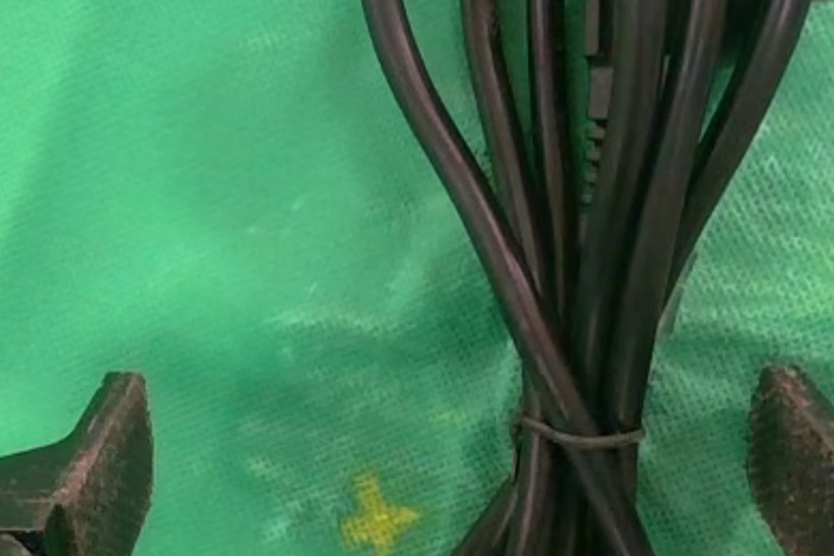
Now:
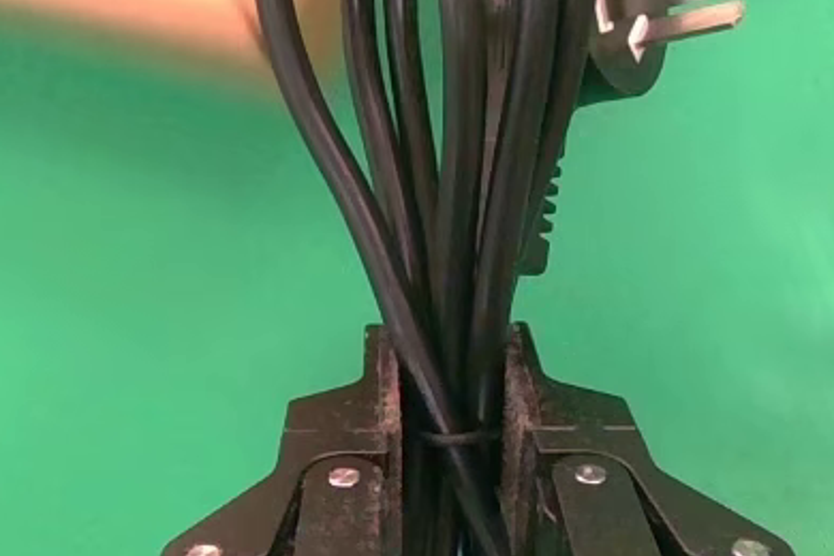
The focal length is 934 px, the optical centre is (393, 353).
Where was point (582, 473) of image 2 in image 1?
on the gripper
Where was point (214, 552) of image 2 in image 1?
on the gripper
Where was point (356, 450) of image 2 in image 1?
on the gripper
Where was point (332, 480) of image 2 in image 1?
on the gripper
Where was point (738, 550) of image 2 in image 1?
on the gripper
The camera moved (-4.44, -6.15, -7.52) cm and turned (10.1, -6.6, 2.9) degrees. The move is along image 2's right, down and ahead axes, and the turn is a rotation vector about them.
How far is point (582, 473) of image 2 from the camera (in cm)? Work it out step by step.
In image 1: it moves with the camera, so can't triangulate
Depth ≈ 12.0 cm
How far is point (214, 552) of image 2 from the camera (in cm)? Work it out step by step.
In image 1: it moves with the camera, so can't triangulate
Depth ≈ 10.8 cm
